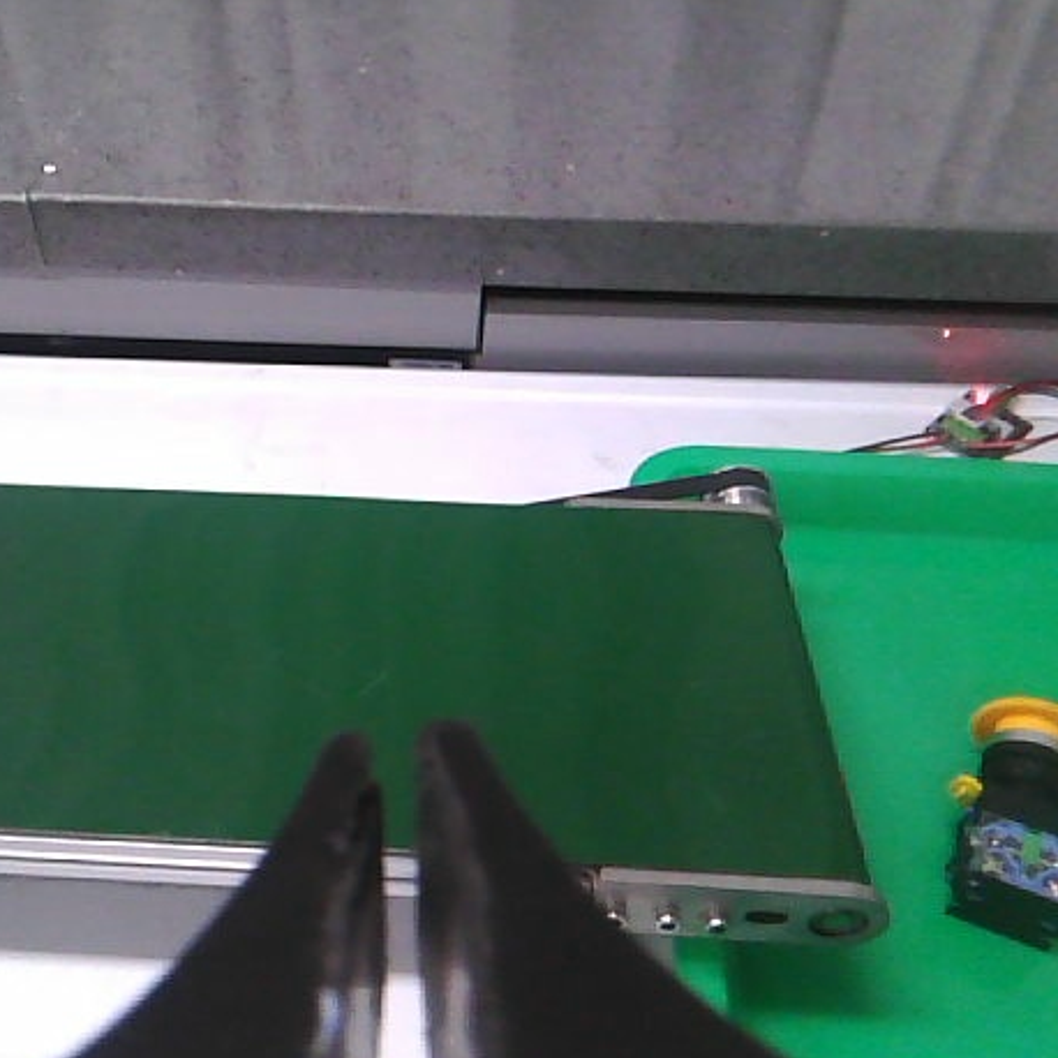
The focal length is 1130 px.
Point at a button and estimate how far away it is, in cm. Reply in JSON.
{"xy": [1019, 821], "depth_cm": 36.6}
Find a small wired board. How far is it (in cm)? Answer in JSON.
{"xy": [978, 419], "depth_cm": 54.7}
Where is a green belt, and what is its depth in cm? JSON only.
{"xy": [236, 647], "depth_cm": 37.8}
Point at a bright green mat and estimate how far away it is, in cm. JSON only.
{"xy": [962, 604], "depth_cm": 47.4}
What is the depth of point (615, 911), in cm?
32.0
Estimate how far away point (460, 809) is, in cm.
9.3
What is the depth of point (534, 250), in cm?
54.7
